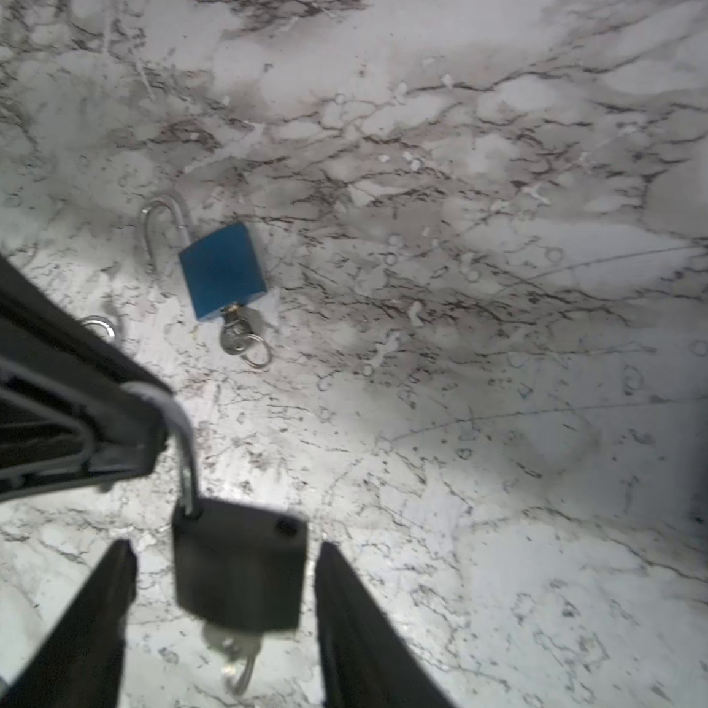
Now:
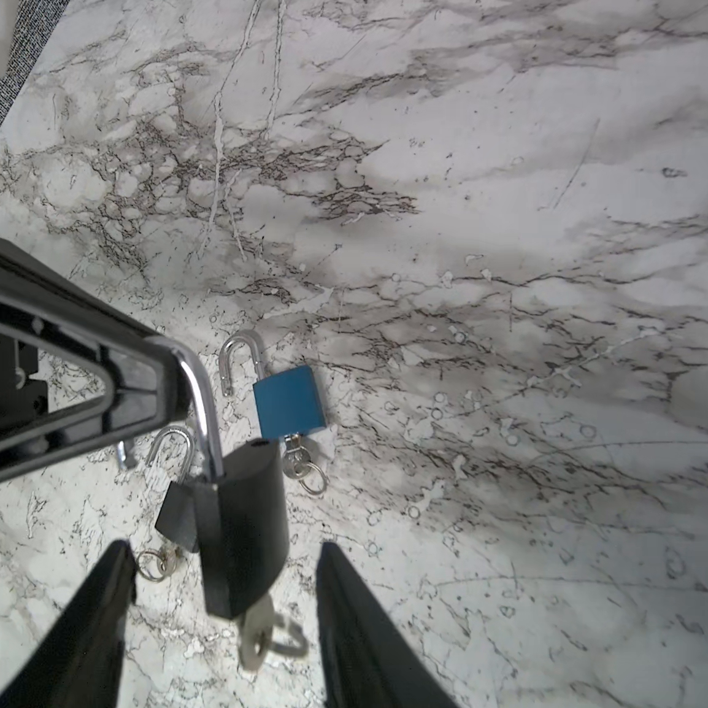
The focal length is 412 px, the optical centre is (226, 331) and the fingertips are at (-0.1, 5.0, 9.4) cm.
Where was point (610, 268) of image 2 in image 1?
[591, 54]
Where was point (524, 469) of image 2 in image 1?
[484, 306]
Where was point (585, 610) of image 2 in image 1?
[541, 440]
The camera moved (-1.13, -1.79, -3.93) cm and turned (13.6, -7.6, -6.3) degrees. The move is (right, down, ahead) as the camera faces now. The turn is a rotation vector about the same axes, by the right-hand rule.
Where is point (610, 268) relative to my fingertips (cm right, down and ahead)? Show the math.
Same point in image 1: (591, 54)
Lens distortion: small, but non-square pixels can throw off triangulation
Depth ≈ 19.8 cm
Right of the camera ≈ 18.5 cm
Down from the camera ≈ -2.8 cm
From the fingertips = (right, down, depth) - fingertips = (18.5, -2.8, 19.8) - (-0.1, 5.0, 9.4) = (18.6, -7.8, 10.4) cm
If I closed now, would that point be between the fingertips? no
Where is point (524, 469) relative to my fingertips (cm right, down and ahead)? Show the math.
Same point in image 1: (484, 306)
Lens distortion: small
Without the rotation = (484, 306) rotated by (-13.6, 7.6, 6.3) degrees = (571, 443)
Shift in x = 571 - 524 = 47 px
Pixels from centre = 571 - 226 = 345 px
Depth = (focal length * move right - pixels from centre * move ahead) / shift = (412 * (-1.13) - 345 * (-3.93)) / 47 = (-465.56 - (-1355.85)) / 47 = 890.29 / 47 = 18.9 cm
Right of the camera ≈ 13.7 cm
Down from the camera ≈ 6.0 cm
From the fingertips = (right, down, depth) - fingertips = (13.7, 6.0, 18.9) - (-0.1, 5.0, 9.4) = (13.8, 1.0, 9.5) cm
If I closed now, would that point be between the fingertips? no
